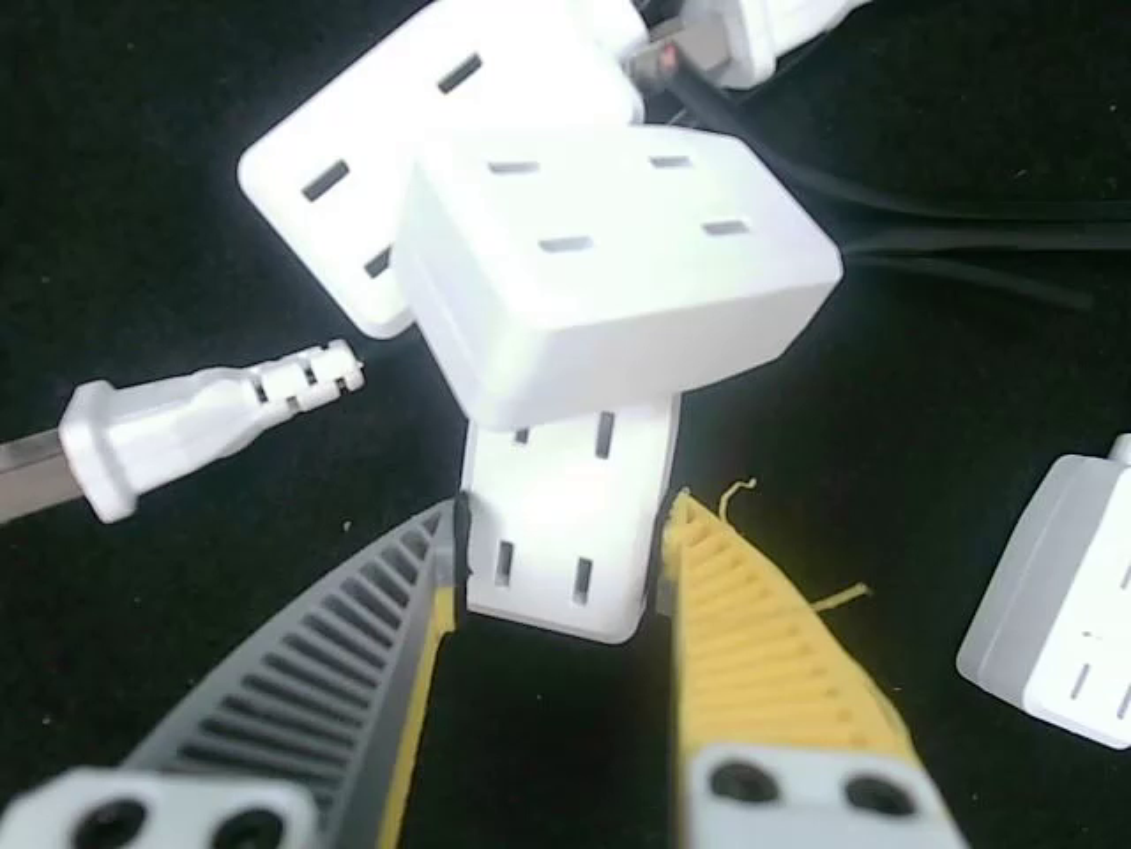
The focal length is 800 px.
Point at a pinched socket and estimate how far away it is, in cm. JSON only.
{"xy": [562, 550], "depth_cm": 13.5}
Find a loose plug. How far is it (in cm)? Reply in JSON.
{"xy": [197, 427], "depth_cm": 13.7}
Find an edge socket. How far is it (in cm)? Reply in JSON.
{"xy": [1061, 604], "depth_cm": 15.2}
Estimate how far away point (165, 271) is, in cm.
16.1
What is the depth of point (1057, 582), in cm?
15.4
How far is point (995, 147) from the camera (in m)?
0.159
